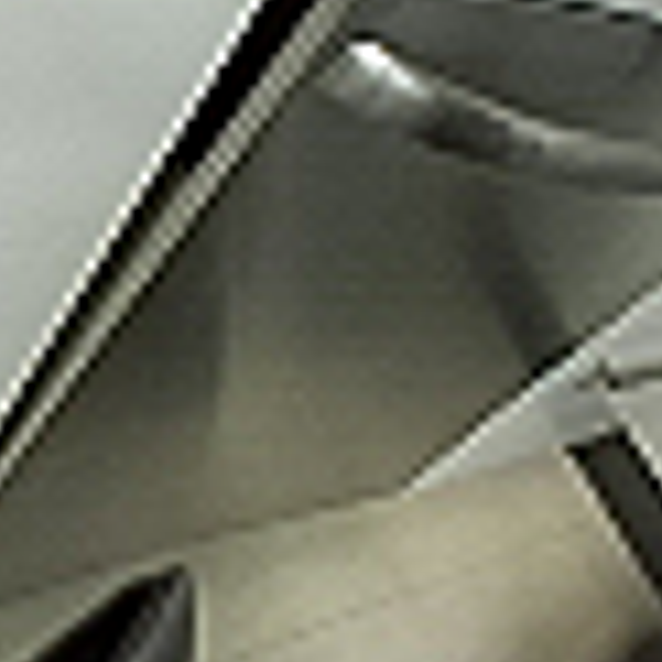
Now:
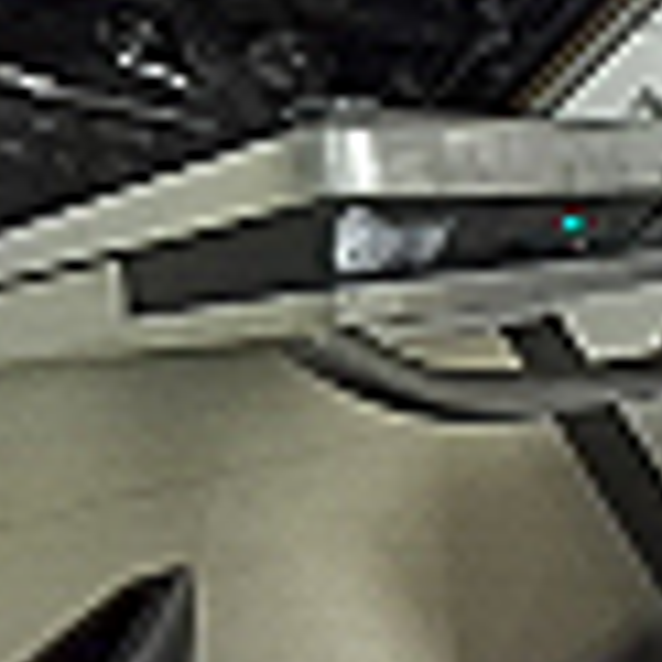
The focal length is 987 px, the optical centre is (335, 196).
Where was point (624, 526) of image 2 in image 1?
[651, 578]
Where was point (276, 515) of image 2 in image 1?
[304, 580]
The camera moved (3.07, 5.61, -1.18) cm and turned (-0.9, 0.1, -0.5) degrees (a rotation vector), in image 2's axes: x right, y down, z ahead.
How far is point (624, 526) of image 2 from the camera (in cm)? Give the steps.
In image 1: (651, 578)
Lens distortion: small
Corrected for the turn = (651, 578) rotated by (0.9, -0.1, 0.5) degrees = (644, 563)
Shift in y = 563 − 526 = 37 px
Pixels from centre = 563 − 196 = 367 px
Depth = (focal length × move down − pixels from centre × move ahead) / shift = (987 × 5.61 − 367 × (-1.18)) / 37 = (5537.07 − (-433.06)) / 37 = 5970.13 / 37 = 161.4 cm
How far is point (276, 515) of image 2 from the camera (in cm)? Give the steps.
In image 1: (304, 580)
Lens distortion: small
Corrected for the turn = (304, 580) rotated by (0.9, -0.1, 0.5) degrees = (299, 562)
Shift in y = 562 − 515 = 47 px
Pixels from centre = 562 − 196 = 366 px
Depth = (focal length × move down − pixels from centre × move ahead) / shift = (987 × 5.61 − 366 × (-1.18)) / 47 = (5537.07 − (-431.88)) / 47 = 5968.95 / 47 = 127.0 cm
